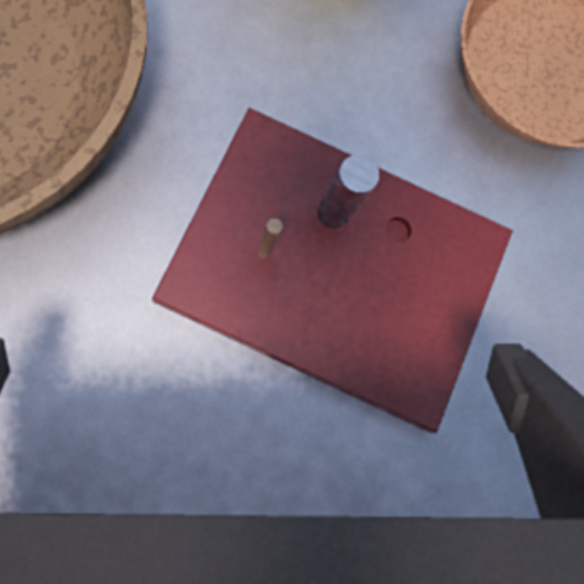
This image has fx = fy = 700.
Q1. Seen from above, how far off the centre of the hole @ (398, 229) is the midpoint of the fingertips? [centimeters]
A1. about 7 cm

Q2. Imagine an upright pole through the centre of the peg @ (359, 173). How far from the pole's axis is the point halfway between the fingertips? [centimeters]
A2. about 6 cm

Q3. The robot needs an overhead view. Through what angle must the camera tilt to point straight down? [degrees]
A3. about 13°

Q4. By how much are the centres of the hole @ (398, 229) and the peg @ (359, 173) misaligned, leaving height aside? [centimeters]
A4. about 2 cm

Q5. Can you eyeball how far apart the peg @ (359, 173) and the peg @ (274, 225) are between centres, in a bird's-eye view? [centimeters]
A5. about 3 cm

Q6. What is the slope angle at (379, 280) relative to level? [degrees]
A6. about 0°

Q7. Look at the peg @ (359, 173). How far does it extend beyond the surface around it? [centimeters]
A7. about 4 cm

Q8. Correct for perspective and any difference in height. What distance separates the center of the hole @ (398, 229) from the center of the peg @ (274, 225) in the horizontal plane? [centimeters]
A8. about 5 cm

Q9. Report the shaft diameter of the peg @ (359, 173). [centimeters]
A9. about 1 cm

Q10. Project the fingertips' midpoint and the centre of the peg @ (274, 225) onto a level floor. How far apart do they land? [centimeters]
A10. about 4 cm

